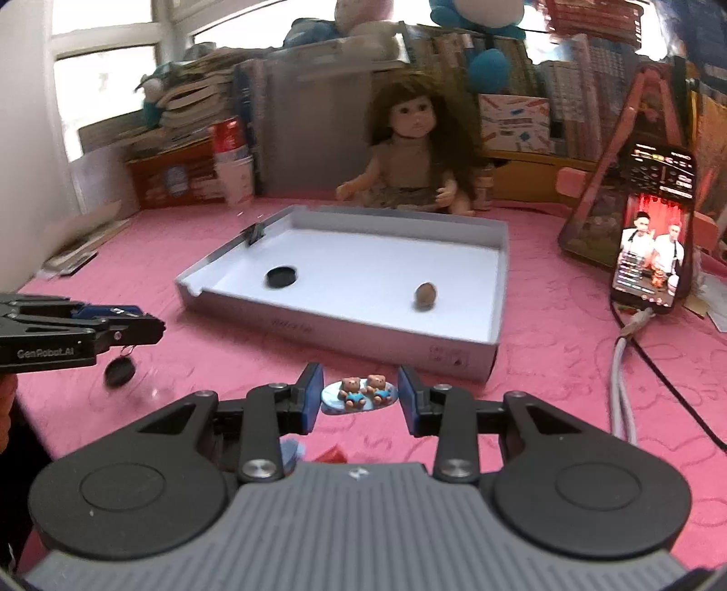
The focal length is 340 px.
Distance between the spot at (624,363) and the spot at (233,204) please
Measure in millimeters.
approx 671 millimeters
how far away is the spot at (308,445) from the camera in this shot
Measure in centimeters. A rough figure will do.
The depth is 19 centimeters.
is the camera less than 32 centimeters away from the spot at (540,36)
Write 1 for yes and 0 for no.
0
